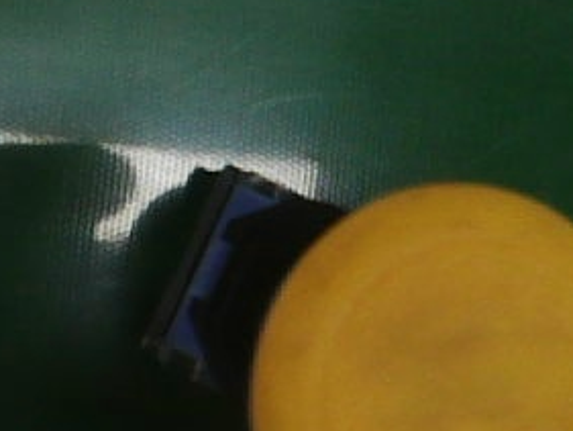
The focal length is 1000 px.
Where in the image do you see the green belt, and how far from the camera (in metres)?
(70, 56), 0.155 metres

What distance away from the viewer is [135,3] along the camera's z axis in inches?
6.20

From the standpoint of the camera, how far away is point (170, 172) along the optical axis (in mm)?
159

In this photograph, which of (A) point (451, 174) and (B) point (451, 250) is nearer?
(B) point (451, 250)

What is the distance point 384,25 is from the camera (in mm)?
167

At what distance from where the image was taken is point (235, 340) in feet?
0.45

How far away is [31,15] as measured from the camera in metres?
0.15

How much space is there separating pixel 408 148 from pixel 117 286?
53mm

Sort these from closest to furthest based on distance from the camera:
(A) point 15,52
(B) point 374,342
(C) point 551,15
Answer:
(B) point 374,342 < (A) point 15,52 < (C) point 551,15

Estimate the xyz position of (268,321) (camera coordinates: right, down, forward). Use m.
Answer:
(-0.002, 0.010, 0.101)

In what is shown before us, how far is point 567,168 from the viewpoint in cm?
17.5

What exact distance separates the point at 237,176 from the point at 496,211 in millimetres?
52

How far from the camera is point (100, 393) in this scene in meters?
0.16

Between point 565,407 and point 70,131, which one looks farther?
point 70,131

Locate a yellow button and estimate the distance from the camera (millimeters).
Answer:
(453, 393), 97 millimeters

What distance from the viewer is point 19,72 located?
0.504 ft

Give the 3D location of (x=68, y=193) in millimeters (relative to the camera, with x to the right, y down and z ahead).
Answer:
(-34, -3, 155)

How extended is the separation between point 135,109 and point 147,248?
2.2cm

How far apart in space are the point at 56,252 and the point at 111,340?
1.6 cm
